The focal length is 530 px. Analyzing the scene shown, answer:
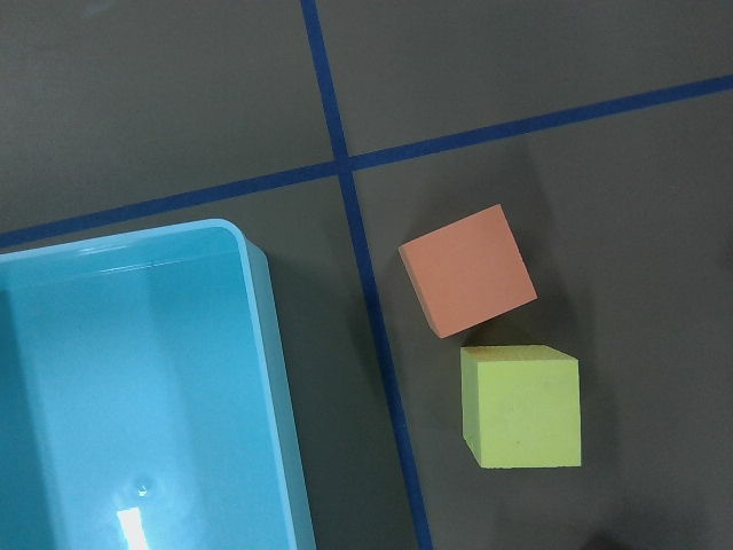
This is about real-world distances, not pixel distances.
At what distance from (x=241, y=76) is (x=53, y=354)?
0.779 feet

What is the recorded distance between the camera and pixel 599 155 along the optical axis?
0.37 meters

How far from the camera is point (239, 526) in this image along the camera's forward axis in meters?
0.38

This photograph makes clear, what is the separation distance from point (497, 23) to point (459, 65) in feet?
0.13

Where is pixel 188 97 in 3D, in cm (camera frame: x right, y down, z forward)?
(-12.5, -12.6, 37.2)

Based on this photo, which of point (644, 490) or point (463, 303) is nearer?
point (463, 303)

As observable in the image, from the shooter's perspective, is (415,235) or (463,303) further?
(415,235)

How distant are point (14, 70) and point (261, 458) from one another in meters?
0.33

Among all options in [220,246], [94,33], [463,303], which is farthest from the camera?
[94,33]

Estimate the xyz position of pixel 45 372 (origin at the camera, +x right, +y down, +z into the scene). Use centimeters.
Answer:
(-22.8, 6.8, 37.7)

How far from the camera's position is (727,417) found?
37.8 cm

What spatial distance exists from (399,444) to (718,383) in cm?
23.2

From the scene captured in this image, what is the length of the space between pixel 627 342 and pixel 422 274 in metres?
0.17

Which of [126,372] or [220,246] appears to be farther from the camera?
[126,372]

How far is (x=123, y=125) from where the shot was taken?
14.69 inches

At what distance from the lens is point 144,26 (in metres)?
0.37

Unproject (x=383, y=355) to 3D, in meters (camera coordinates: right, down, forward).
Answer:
(0.012, 0.056, 0.378)

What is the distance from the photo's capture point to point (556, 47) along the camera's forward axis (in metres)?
0.37

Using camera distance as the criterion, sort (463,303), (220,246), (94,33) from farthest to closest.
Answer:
1. (94,33)
2. (220,246)
3. (463,303)

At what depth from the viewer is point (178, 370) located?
377mm

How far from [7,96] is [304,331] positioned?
10.51 inches

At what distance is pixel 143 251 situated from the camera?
31.5 centimetres

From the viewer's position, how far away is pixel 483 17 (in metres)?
0.37
